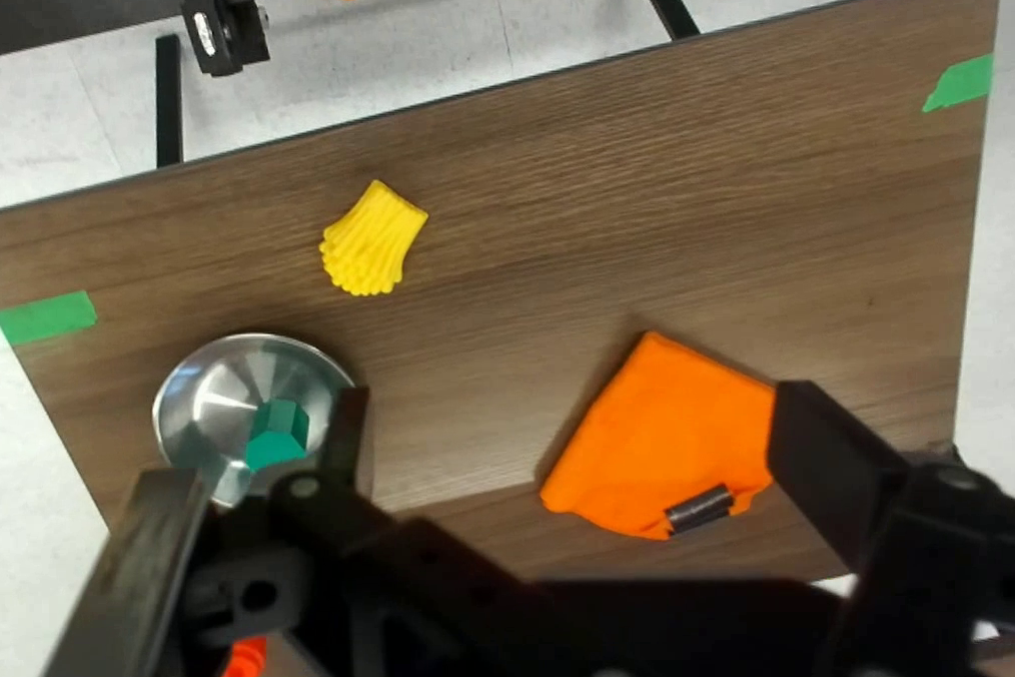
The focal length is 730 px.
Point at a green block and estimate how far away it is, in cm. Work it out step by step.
Position in the image: (279, 425)
Edge pixels: (273, 464), (282, 399)
Span in the image = √((282 - 273)² + (464 - 399)²) = 66 px
True span ≈ 4.4 cm
Depth = focal length × true span / span in the image = 730 × 4.4 / 66 = 48.7 cm
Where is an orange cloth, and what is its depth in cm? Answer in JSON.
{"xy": [667, 443], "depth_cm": 53.8}
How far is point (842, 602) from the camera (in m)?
0.090
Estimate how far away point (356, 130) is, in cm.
43.6
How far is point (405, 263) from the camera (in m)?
0.473
